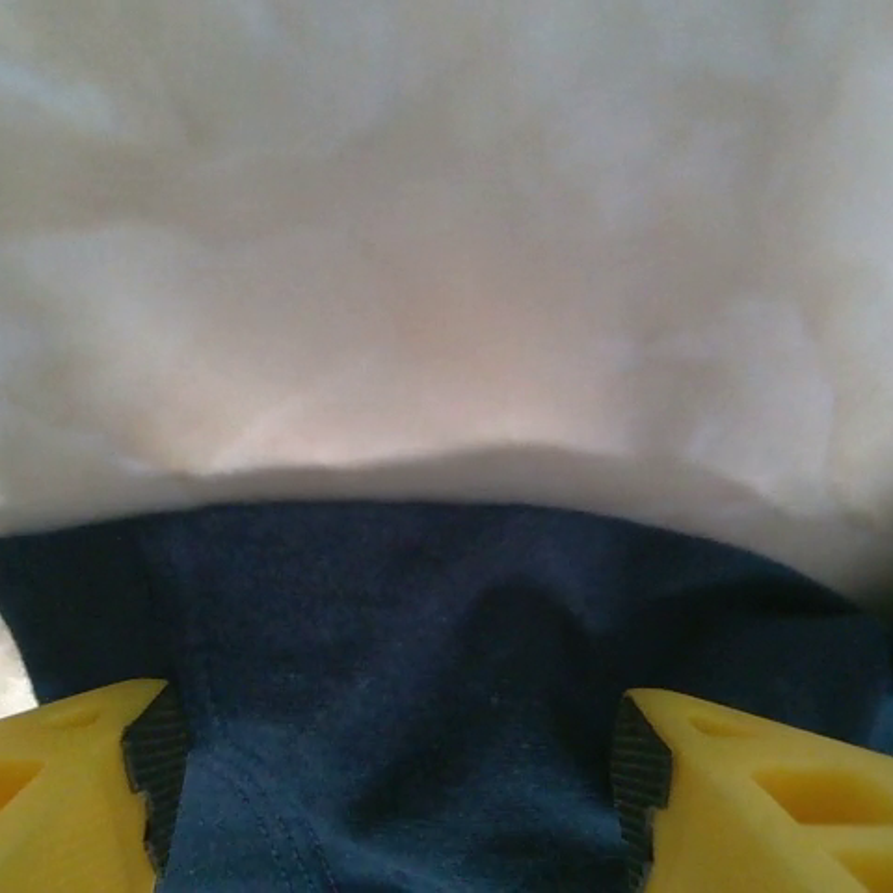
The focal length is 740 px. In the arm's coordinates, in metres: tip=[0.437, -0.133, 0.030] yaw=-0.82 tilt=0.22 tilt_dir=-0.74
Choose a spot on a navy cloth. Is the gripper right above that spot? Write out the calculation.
Navy cloth: pixel (402, 678)
Going straight down, the gripper lands at: (390, 690)
Offset right in the image ≈ 0.001 m
Offset up in the image ≈ 0.001 m
Image right, in the arm's axes = (cos(yaw), sin(yaw)) = (cos(-0.82), sin(-0.82)) = (0.682, -0.731)
Image up, in the arm's axes = (-sin(yaw), cos(yaw)) = (0.731, 0.682)
Move = offset right · image right + offset up · image up = 0.001 · (0.682, -0.731) + 0.001 · (0.731, 0.682) = (0.001, 0.000) m
New position = tip + move = (0.437, -0.133) + (0.001, 0.000) = (0.438, -0.133) m
Distance to move = √(0.001² + 0.000²) = 0.001 m
Lined up (within 0.02 m)? 0.001 < 0.02, so yes
